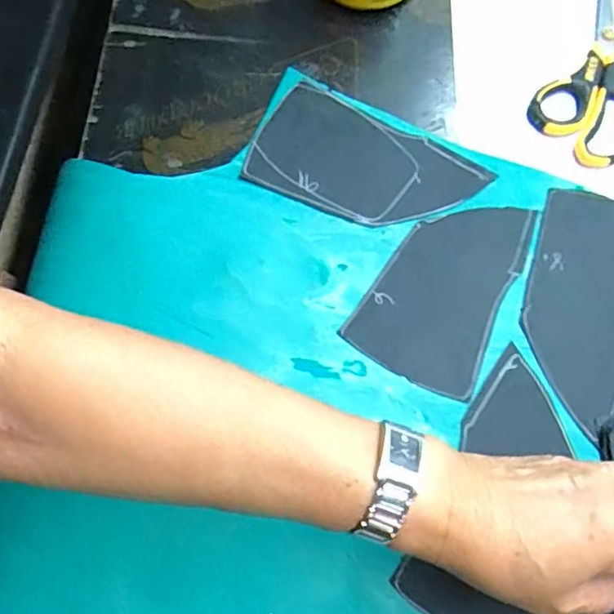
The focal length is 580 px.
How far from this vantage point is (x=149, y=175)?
42.9 centimetres

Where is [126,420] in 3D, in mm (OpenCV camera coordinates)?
(-71, 45, 231)

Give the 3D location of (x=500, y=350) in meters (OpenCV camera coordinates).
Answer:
(0.132, 0.030, 0.399)

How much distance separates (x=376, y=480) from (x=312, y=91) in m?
0.313

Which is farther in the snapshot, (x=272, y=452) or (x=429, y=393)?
(x=429, y=393)

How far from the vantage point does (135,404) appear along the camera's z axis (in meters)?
0.233

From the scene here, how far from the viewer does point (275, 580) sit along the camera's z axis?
13.86 inches

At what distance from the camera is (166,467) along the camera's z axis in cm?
23.7

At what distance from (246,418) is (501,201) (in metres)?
0.269

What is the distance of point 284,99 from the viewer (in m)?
0.451

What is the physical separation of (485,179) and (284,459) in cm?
27.5

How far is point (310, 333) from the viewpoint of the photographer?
1.322ft

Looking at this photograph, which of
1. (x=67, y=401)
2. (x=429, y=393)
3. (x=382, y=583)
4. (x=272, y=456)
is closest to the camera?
(x=67, y=401)

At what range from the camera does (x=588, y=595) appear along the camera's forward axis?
0.276m

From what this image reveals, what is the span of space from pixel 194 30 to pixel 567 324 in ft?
1.235

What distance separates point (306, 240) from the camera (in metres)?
0.422

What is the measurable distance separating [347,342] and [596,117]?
26.1cm

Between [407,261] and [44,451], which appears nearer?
[44,451]

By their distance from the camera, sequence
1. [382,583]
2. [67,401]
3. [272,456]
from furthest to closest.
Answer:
1. [382,583]
2. [272,456]
3. [67,401]

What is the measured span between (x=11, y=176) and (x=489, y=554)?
680mm

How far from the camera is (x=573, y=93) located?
456 millimetres

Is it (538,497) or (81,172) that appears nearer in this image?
(538,497)

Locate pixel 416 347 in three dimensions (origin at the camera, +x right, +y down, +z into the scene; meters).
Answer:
(0.075, 0.028, 0.401)
